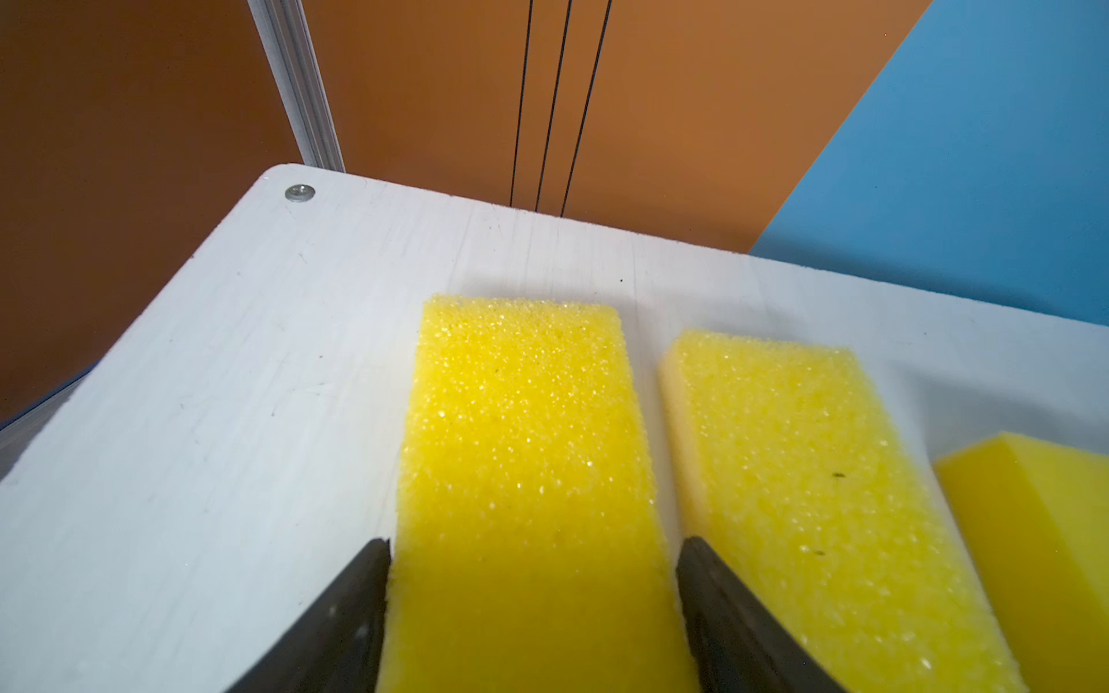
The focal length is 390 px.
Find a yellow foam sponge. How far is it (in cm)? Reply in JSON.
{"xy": [533, 593], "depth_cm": 8.3}
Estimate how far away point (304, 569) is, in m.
0.10
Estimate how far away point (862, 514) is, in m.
0.11
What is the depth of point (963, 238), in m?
0.30
